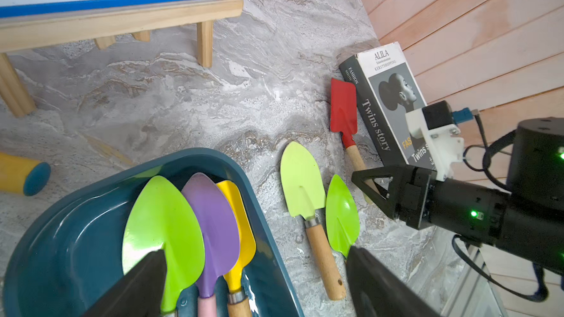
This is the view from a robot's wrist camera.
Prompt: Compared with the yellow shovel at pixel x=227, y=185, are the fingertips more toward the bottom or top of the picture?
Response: The fingertips are nearer the bottom of the picture than the yellow shovel at pixel x=227, y=185.

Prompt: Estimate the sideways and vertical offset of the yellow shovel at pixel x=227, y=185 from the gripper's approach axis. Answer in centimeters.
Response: To center the yellow shovel at pixel x=227, y=185 on the tool axis, the gripper moves 3.0cm left and 5.2cm down.

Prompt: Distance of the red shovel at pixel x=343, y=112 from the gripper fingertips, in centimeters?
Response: 33.9cm from the fingertips.

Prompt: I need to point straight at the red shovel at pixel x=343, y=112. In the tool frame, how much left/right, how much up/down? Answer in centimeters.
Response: Aligning the claw with the red shovel at pixel x=343, y=112 in the gripper's own frame takes 15.6cm right and 4.9cm down.

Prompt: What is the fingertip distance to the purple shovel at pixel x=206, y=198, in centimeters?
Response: Something like 12.8cm.

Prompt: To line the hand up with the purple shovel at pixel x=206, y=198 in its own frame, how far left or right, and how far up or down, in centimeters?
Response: It's 5.0cm left and 6.0cm down in the gripper's frame.

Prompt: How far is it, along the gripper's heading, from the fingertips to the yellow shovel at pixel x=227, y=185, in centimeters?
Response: Roughly 11.1cm.

